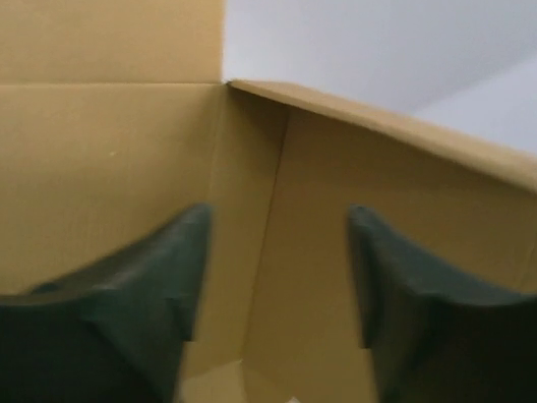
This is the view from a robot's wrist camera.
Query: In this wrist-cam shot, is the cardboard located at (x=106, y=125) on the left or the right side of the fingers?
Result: Left.
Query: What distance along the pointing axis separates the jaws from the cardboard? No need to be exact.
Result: 2 in.
